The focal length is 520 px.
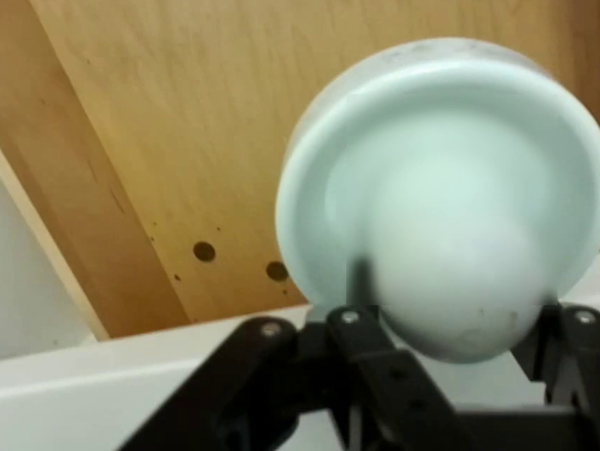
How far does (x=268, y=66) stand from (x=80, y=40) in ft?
0.464

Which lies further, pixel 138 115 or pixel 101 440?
pixel 138 115

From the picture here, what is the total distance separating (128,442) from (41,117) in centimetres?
34.5

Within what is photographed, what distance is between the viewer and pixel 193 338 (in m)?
0.330

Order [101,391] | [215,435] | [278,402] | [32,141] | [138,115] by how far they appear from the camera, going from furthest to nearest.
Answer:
1. [138,115]
2. [32,141]
3. [101,391]
4. [278,402]
5. [215,435]

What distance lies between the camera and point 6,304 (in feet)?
1.367

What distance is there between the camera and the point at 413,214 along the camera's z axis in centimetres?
14.4

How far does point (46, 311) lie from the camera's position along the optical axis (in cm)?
44.7

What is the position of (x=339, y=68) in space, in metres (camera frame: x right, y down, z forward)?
(0.028, -0.109, 0.360)

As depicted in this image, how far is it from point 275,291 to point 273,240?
50 millimetres

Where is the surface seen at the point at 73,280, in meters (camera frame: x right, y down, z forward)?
(-0.156, 0.038, 0.370)

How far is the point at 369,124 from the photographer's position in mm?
148

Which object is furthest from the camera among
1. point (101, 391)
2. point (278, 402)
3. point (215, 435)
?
point (101, 391)

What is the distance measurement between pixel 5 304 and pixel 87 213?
0.330ft

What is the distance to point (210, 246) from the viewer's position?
44.8cm

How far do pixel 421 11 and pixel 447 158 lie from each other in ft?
0.730

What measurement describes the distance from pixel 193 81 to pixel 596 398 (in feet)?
1.168

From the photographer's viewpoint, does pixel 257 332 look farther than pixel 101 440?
No

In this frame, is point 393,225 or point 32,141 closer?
point 393,225

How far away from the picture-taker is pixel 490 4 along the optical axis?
32.1cm

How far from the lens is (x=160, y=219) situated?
44.8 centimetres

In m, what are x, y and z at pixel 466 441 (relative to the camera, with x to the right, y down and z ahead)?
(0.025, 0.032, 0.075)

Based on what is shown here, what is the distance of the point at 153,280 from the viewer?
0.451 m
